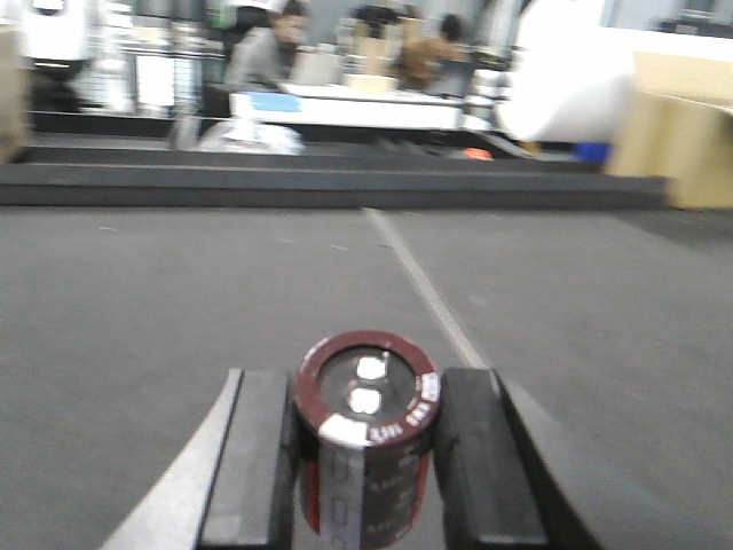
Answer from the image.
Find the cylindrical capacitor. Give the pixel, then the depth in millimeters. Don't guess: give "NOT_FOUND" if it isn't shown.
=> x=369, y=440, 104 mm
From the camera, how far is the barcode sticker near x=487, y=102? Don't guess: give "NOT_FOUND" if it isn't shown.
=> NOT_FOUND
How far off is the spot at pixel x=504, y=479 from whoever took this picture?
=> 88 mm
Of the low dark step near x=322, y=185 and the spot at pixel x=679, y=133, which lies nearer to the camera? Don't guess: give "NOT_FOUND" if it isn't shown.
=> the low dark step near x=322, y=185
